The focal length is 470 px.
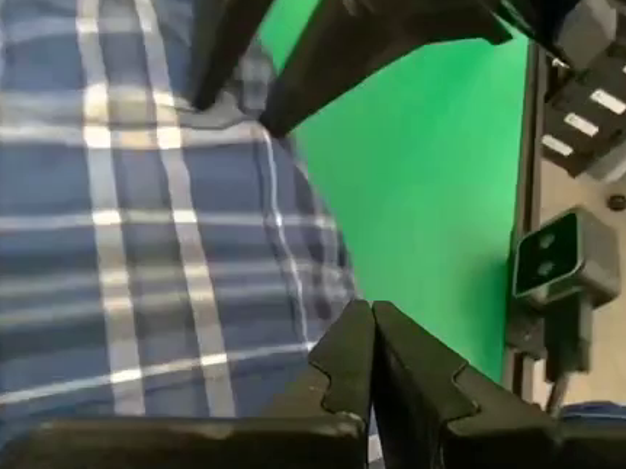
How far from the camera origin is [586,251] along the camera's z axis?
22.3cm

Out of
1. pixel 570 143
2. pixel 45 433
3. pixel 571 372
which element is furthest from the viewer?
pixel 570 143

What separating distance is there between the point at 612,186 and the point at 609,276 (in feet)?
6.365

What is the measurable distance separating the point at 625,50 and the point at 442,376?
0.610 metres

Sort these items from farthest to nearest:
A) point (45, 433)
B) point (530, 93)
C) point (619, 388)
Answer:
point (619, 388) → point (530, 93) → point (45, 433)

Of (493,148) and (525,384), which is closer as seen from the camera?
(525,384)

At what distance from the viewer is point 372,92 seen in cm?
31.6

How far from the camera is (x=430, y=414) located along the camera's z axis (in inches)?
2.39

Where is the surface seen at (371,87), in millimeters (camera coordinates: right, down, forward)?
(39, -99, 318)

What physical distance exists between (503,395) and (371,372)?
2.0 centimetres

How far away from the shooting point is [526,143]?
35.0 centimetres

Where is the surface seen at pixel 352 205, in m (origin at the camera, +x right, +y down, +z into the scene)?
(0.022, -0.016, 0.260)

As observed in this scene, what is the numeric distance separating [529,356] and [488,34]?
171 mm

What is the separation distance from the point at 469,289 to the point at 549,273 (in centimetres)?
4.1

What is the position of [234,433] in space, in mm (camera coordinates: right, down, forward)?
(-6, 15, 34)

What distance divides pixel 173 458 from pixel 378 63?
145 mm

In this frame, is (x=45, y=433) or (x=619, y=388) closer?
(x=45, y=433)

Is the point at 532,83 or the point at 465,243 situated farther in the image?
the point at 532,83

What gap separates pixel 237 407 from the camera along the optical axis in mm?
178

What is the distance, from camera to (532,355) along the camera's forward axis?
0.243 m

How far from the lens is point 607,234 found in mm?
236

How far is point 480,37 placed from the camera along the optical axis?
0.144 meters

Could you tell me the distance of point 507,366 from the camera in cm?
24.1
